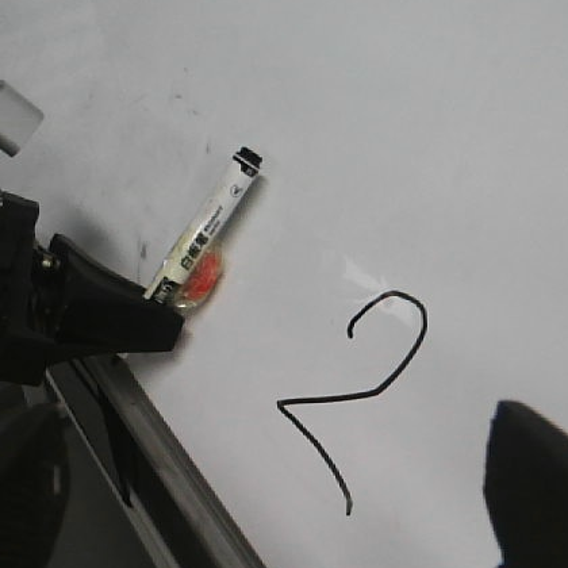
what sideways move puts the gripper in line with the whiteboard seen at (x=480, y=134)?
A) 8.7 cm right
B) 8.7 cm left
A)
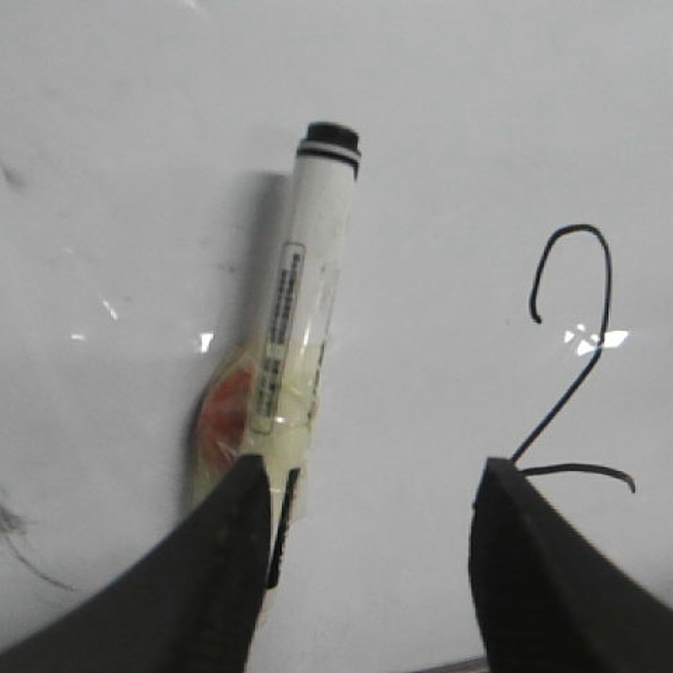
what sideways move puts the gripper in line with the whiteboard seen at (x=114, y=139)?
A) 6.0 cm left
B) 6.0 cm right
A)
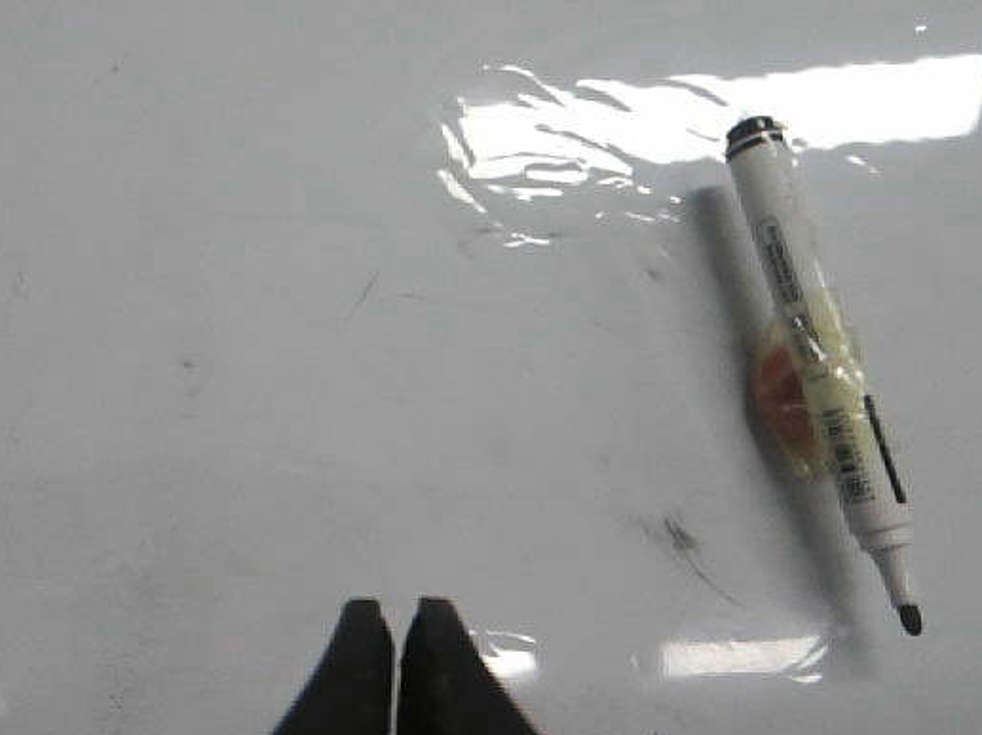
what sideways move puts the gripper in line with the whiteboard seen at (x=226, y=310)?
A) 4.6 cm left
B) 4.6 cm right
A)
